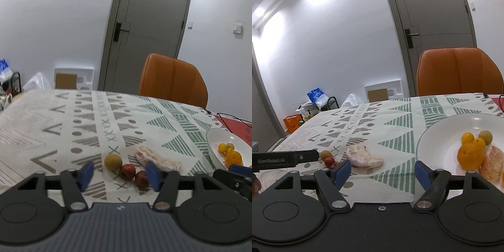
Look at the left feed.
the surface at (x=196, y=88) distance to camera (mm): 777
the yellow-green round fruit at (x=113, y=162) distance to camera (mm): 200
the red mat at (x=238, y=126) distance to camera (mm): 529
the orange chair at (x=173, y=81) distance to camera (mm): 769
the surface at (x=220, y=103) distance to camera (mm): 979
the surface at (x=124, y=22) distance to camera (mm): 1253
